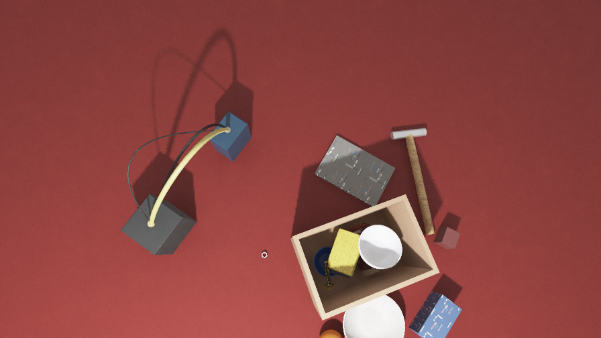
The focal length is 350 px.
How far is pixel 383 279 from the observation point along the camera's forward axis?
94.0cm

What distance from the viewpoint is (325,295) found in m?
1.01

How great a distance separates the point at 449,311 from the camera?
3.106 ft

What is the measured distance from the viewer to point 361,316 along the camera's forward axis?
1.00 metres

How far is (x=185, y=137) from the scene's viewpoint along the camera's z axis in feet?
3.60

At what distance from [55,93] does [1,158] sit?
0.823ft

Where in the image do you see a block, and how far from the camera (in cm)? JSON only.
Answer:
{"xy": [447, 237], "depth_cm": 100.7}

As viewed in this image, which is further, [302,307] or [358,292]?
[302,307]

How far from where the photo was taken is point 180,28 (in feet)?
3.89

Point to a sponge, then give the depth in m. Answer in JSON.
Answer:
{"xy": [345, 253], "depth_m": 0.938}

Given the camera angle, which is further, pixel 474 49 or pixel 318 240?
pixel 474 49

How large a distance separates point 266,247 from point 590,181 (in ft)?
3.51

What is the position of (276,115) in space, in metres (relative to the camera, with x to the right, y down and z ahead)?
(-0.080, -0.174, 1.130)

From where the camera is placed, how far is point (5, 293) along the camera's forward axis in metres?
0.97

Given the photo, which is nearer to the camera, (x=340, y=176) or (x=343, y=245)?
(x=343, y=245)

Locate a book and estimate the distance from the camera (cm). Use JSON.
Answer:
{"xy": [355, 171], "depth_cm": 108.8}

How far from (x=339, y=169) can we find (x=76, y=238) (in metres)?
0.81

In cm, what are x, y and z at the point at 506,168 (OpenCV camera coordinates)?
(66.8, -0.1, 112.8)

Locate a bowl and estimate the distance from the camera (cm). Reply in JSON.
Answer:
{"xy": [379, 247], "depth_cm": 94.6}

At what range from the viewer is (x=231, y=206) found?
1.06 meters

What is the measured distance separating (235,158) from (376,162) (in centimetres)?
44.4
